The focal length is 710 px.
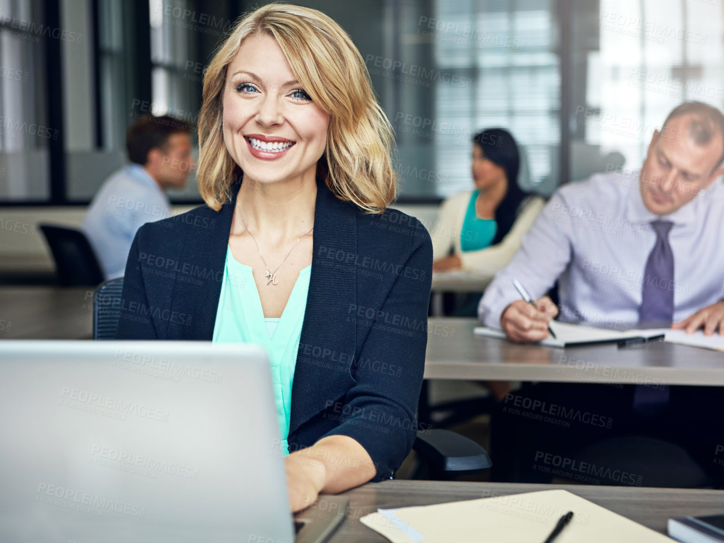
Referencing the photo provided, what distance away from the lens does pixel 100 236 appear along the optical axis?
140 inches

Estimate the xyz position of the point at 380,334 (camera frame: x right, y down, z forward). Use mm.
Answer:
(31, 106, 1197)

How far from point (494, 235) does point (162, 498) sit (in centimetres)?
348

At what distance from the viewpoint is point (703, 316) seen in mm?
1911

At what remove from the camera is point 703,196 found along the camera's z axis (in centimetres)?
222

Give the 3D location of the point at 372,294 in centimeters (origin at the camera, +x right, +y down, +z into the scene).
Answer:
(2, 4, 123)

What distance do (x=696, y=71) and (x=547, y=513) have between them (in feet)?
15.6

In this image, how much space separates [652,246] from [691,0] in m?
3.43

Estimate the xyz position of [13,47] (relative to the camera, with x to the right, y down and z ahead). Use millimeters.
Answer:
(-2669, -1719, 5480)

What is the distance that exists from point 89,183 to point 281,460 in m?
5.48

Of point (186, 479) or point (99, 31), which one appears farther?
point (99, 31)

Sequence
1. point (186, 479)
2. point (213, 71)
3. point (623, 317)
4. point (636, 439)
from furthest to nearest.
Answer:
1. point (623, 317)
2. point (636, 439)
3. point (213, 71)
4. point (186, 479)

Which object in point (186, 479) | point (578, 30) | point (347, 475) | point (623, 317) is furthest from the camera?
point (578, 30)

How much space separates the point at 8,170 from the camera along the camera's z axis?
18.3 ft

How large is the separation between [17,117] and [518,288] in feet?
16.5

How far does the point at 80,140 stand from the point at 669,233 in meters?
4.80

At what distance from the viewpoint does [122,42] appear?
18.8ft

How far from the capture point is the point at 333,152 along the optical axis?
1367 millimetres

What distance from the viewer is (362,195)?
136cm

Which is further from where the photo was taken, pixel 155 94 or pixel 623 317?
pixel 155 94

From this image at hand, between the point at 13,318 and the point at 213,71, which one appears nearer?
the point at 213,71

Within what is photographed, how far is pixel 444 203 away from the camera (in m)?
4.81

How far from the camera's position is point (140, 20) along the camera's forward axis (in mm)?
5739
